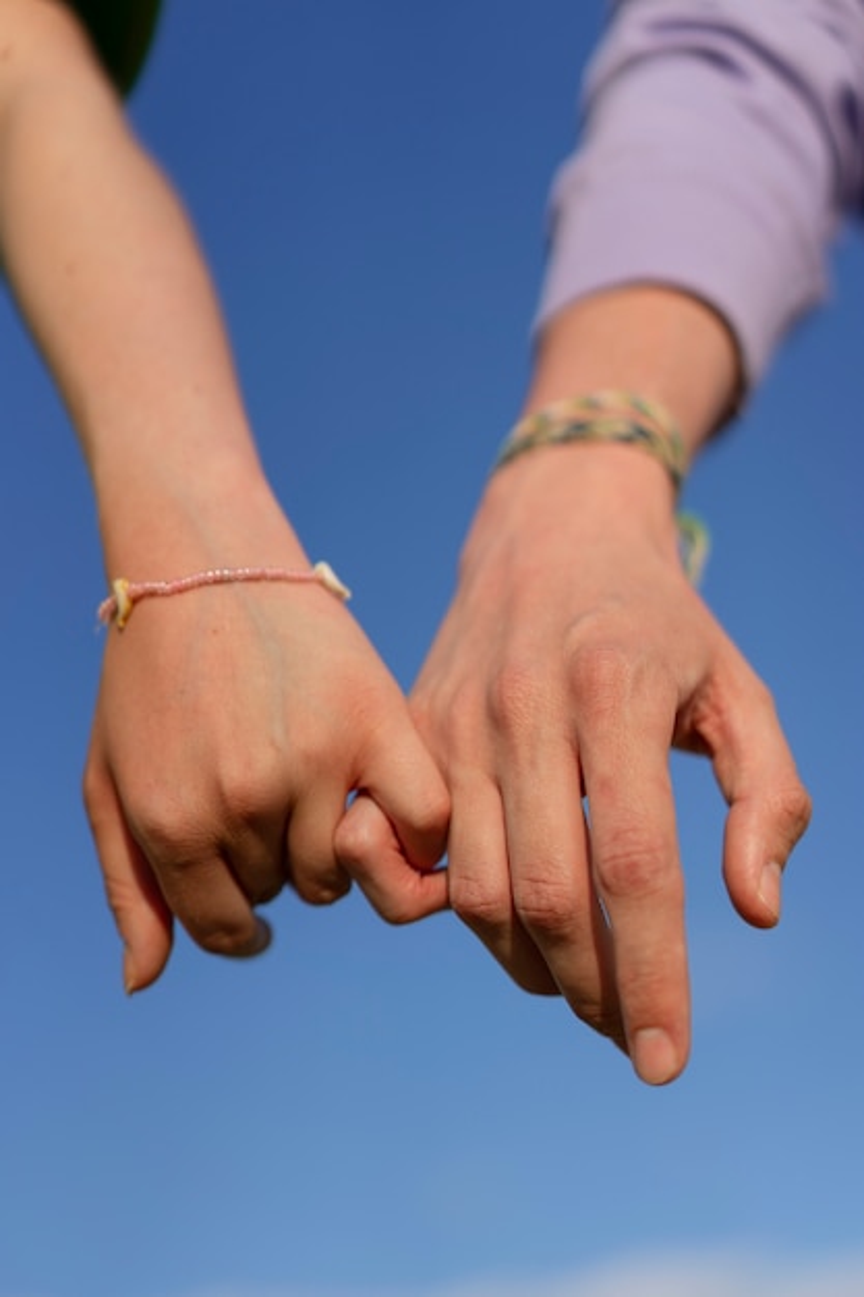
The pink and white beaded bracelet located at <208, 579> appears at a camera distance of 617 mm.
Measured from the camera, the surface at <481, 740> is 608 mm away.
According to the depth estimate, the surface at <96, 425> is 660 mm from the camera.
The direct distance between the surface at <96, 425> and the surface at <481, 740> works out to 142 mm.
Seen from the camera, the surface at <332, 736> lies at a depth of 595 mm.
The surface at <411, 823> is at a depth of 598 mm.
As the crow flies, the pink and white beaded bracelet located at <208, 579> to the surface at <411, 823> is 81 mm.
